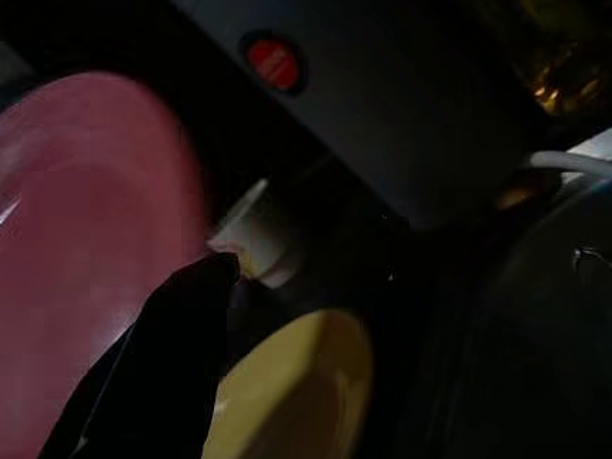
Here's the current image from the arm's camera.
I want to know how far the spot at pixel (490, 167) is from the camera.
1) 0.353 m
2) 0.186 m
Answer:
1
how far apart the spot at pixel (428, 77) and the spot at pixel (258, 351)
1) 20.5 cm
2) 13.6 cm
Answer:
1
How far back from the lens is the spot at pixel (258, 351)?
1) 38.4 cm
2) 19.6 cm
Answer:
1
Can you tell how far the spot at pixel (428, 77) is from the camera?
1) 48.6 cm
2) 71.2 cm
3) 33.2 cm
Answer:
3
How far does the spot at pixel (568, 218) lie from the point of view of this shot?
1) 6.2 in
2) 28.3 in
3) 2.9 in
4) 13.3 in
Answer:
4
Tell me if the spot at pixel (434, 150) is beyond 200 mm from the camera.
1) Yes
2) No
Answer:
1
